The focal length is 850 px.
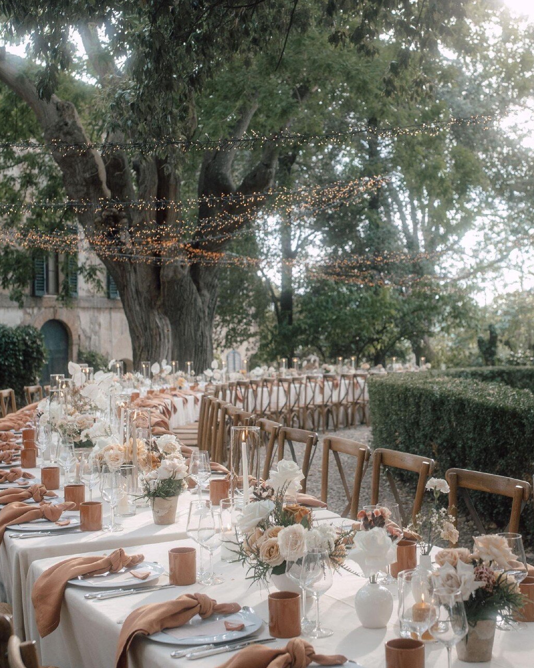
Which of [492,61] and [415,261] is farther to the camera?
[415,261]

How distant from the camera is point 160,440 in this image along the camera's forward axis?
3.85 metres

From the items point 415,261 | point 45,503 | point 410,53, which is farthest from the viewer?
point 415,261

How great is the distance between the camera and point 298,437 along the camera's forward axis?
532cm

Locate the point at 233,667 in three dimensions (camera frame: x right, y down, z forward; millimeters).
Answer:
(-75, 755, 1905)

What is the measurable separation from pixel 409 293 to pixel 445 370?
7821 mm

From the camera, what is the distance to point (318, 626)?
227 cm

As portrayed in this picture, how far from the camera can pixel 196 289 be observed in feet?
52.9

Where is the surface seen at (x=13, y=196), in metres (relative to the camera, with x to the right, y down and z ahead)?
(-4.94, -2.68, 16.92)

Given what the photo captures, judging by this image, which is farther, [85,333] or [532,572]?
[85,333]

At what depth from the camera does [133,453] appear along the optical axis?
414 cm

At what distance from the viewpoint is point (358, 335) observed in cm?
2243

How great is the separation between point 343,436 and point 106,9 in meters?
8.39

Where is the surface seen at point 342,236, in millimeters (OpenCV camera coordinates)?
(2136, -2724, 23767)

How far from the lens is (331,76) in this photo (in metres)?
13.3

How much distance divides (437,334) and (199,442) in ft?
59.0

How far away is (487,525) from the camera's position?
679 cm

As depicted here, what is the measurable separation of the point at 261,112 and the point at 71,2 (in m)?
7.61

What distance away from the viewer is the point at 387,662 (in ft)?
6.10

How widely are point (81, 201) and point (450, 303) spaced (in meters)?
12.5

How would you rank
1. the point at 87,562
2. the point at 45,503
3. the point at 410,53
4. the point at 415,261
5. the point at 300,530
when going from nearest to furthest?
the point at 300,530
the point at 87,562
the point at 45,503
the point at 410,53
the point at 415,261

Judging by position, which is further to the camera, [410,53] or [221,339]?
[221,339]

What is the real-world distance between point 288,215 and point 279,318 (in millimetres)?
6172
